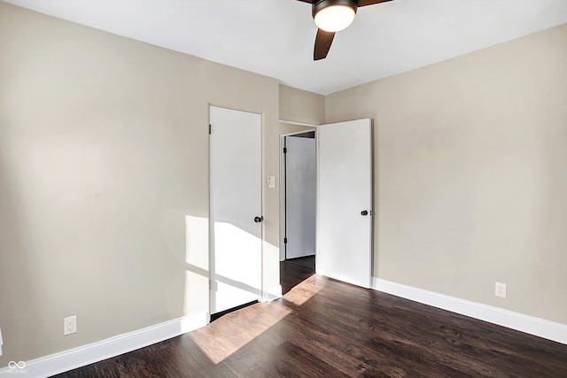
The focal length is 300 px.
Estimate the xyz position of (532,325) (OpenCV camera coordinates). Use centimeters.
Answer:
(211, 116, 258)

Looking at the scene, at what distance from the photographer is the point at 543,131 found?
252 centimetres

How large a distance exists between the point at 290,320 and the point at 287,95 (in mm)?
2580

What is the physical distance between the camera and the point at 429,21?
228 centimetres

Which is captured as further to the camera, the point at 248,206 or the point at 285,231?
the point at 285,231

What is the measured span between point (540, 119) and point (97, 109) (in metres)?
3.55

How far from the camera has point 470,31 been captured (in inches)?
96.7

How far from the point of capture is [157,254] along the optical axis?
2.57 metres

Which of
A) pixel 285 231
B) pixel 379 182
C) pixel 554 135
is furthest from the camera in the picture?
pixel 285 231

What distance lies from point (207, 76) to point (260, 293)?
90.8 inches

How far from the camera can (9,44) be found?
6.46 ft

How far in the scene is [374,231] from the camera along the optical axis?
375cm

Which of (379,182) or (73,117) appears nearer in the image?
(73,117)

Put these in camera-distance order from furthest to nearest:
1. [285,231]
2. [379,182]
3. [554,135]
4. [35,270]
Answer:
[285,231]
[379,182]
[554,135]
[35,270]

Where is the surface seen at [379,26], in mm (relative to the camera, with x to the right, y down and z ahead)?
(735, -1246, 2326)

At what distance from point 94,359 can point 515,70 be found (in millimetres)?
4140

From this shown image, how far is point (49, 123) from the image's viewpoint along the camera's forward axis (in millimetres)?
2105

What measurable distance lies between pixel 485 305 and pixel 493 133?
1609 millimetres

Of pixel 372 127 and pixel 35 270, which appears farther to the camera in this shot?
pixel 372 127

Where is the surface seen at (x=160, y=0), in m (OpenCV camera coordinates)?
(-0.79, -1.21, 1.96)

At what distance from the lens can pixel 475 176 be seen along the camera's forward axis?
290 cm

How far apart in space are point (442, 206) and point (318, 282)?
1784mm

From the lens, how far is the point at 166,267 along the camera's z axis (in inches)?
103
